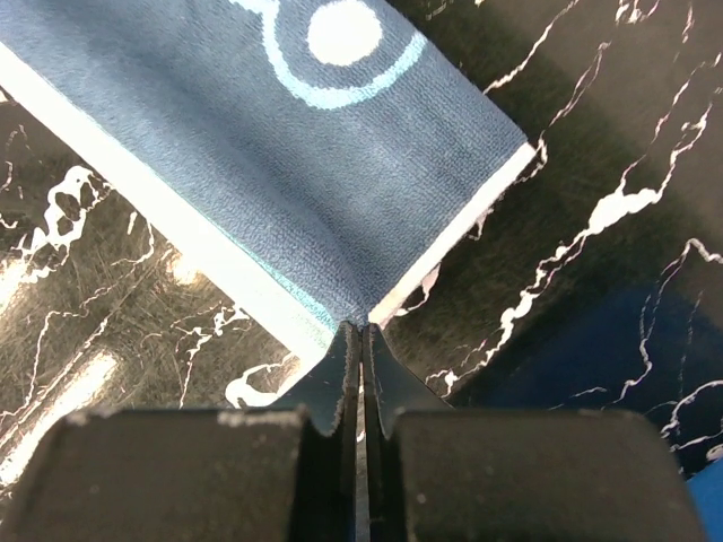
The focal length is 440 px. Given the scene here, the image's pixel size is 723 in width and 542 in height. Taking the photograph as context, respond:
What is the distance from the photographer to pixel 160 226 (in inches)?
7.38

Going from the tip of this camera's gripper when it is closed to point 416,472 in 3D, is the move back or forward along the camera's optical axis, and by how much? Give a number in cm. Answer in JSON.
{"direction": "back", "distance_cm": 11.1}

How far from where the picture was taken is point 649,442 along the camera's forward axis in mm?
32

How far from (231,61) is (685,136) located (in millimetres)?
184

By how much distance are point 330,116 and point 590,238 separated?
0.12 meters

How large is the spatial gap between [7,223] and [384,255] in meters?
0.20

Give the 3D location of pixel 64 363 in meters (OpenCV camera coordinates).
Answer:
(-0.158, 0.046, 0.230)

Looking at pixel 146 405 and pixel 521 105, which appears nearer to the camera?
pixel 521 105

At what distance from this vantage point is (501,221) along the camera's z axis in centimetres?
18.4

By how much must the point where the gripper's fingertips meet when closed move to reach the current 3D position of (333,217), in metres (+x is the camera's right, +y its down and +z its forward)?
(-0.012, -0.044, 0.038)

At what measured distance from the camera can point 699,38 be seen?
0.16m

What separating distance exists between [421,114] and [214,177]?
0.283 ft

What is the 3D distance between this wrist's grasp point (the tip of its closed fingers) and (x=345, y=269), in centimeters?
3.3

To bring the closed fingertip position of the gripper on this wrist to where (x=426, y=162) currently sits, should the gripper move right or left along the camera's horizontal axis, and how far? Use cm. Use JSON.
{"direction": "right", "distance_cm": 2.6}

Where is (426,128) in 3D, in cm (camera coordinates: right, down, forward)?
(2.4, -5.9, 17.5)

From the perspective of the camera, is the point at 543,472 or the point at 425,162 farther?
the point at 425,162

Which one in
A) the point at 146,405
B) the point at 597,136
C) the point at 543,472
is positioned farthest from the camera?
the point at 146,405

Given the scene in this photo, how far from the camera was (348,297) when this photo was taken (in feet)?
0.55

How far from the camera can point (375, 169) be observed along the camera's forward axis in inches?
7.22

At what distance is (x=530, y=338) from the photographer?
18.8 centimetres

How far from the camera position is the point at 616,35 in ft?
0.55

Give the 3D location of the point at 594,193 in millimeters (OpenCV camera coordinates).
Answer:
(92, -33, 176)

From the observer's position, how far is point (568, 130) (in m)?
0.17

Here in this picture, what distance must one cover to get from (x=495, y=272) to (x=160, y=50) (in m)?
0.17

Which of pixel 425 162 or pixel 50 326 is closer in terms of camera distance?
pixel 425 162

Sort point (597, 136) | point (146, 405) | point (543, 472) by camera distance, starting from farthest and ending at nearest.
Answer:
point (146, 405) > point (597, 136) > point (543, 472)

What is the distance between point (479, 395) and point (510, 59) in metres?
0.14
